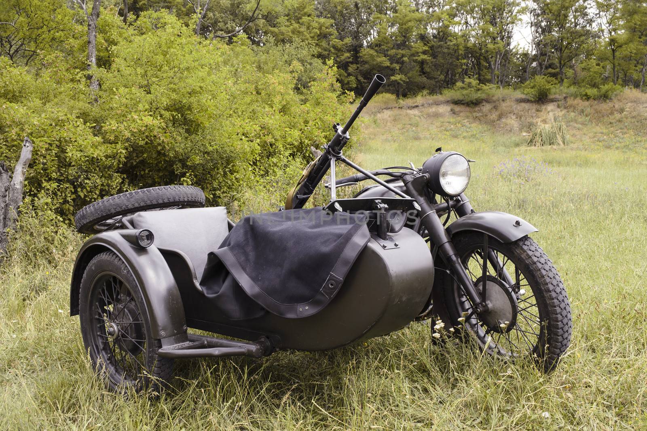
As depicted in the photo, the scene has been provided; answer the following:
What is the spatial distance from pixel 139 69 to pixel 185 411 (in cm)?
524

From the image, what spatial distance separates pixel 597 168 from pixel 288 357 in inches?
517

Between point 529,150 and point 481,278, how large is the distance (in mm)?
17800

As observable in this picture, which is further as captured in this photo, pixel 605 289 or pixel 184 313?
pixel 605 289

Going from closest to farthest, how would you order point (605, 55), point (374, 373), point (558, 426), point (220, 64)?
1. point (558, 426)
2. point (374, 373)
3. point (220, 64)
4. point (605, 55)

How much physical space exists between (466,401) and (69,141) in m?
5.02

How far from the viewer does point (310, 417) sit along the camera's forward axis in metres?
2.20

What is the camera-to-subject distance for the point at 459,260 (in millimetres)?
2416

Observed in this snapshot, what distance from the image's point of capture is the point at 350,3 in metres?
41.7

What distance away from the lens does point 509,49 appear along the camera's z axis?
38.0 m

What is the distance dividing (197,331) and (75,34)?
11.2 m

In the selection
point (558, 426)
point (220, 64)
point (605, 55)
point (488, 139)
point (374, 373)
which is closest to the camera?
point (558, 426)

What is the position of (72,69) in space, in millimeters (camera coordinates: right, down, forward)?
(-5488, -3207, 10406)

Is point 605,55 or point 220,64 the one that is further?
point 605,55

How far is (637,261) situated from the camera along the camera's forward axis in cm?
420

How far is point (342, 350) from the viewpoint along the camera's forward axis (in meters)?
2.77

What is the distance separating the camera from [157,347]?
2.23 m

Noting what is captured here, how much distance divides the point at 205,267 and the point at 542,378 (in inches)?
65.2

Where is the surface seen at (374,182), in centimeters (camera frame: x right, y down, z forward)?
(32, -21, 298)

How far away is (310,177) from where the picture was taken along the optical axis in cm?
275

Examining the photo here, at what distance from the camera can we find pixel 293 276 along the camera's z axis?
2.05 m

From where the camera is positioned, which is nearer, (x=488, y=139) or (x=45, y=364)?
(x=45, y=364)

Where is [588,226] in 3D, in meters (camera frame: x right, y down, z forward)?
(3.26, 0.13, 5.84)
